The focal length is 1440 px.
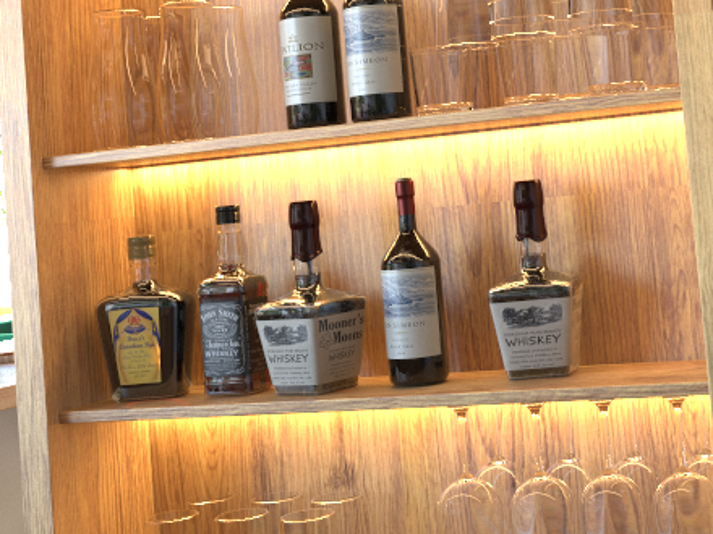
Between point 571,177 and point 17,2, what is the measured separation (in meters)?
0.88

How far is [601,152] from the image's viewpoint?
2.09m

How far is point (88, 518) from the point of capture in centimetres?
235

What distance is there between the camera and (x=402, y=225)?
2121mm

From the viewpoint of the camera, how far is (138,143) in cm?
222

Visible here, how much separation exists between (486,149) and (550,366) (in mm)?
356

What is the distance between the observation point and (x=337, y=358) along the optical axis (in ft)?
7.05

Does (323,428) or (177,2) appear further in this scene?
(323,428)

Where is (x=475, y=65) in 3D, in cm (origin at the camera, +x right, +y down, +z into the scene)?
(18, -30, 217)

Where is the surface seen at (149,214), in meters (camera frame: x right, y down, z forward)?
(-0.33, -0.09, 2.46)

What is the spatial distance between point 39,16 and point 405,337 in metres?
0.76

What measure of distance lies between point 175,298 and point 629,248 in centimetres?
70

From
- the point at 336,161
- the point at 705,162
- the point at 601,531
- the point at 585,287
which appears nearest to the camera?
the point at 705,162

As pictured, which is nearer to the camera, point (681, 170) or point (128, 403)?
point (681, 170)

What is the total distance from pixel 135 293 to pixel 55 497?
0.31m

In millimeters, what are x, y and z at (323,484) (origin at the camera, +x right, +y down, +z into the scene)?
(-44, 335, 2347)

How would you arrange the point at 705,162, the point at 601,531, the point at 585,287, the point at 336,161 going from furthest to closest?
the point at 336,161
the point at 585,287
the point at 601,531
the point at 705,162

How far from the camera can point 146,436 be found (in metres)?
2.48

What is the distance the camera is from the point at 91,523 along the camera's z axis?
92.8 inches

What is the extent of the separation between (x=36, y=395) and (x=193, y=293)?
0.26 meters

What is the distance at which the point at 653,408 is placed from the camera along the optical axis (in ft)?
6.84

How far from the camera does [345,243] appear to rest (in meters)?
2.30

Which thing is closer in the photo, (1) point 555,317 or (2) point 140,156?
(1) point 555,317
